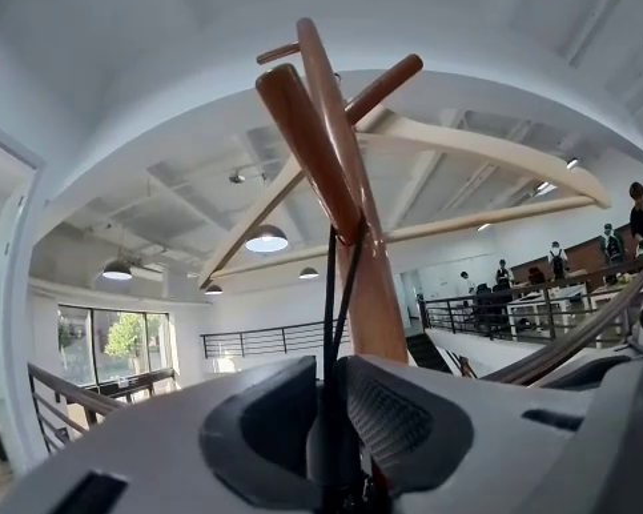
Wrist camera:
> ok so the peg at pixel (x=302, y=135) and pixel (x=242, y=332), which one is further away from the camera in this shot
Pixel (x=242, y=332) is further.
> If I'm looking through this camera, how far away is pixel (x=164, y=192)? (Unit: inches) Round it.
Looks like 106 inches.
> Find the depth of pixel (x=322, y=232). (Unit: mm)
Somewhere near 5681 millimetres.
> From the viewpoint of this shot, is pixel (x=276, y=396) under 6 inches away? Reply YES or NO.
YES
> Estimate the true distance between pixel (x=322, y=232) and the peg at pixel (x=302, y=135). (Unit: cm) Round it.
Best guess: 563 centimetres.
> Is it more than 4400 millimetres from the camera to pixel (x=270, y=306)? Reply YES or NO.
YES
